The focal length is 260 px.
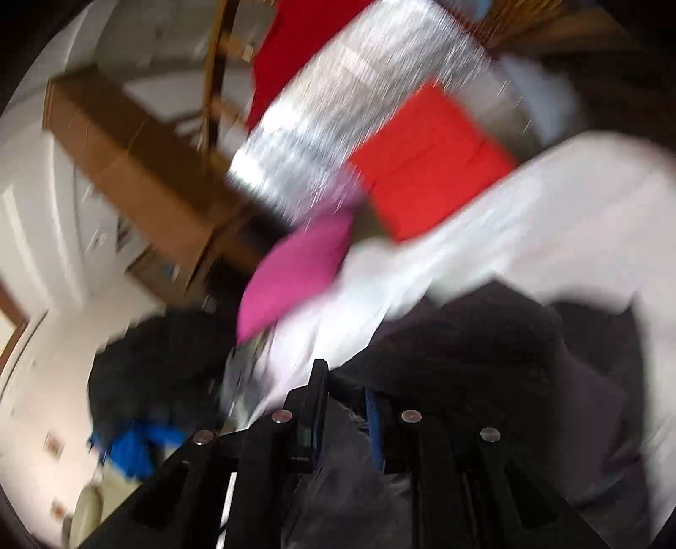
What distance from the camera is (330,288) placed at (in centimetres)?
63.3

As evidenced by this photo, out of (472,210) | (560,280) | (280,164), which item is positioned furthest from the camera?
(280,164)

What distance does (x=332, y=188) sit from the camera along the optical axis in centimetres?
88.5

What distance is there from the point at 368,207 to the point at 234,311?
61.6 cm

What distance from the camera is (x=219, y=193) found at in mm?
968

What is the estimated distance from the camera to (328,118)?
70.5 centimetres

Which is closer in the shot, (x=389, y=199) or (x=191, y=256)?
(x=389, y=199)

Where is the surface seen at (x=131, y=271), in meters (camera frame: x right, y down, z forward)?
(-3.777, -0.448, 3.510)

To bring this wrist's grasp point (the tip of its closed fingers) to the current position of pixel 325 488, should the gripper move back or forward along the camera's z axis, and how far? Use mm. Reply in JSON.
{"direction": "forward", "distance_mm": 161}

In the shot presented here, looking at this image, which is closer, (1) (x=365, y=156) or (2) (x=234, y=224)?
(1) (x=365, y=156)

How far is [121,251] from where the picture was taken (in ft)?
11.039

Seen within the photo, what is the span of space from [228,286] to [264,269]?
0.373 meters

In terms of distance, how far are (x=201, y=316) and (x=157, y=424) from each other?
41.0cm

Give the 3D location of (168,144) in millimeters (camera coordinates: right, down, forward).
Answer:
(-814, -716, 862)

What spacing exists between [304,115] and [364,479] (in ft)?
3.116

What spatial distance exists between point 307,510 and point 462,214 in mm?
626

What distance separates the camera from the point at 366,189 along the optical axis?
2.458ft

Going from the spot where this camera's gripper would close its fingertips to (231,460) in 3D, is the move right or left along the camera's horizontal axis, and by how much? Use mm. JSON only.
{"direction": "left", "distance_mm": 35}

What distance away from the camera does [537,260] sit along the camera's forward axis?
262mm

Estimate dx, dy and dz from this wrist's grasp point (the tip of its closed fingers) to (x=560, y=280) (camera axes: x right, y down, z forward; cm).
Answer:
(24.5, -5.5, 8.6)

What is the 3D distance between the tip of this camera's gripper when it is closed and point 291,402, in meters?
0.048

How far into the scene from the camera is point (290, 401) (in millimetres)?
86

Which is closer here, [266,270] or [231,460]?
[231,460]

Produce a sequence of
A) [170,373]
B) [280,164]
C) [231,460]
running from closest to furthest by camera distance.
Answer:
[231,460]
[170,373]
[280,164]

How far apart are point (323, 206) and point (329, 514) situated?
937 mm

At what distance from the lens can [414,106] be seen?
23.11 inches

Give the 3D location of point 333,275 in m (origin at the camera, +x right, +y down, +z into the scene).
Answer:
(-0.019, -0.050, 0.616)
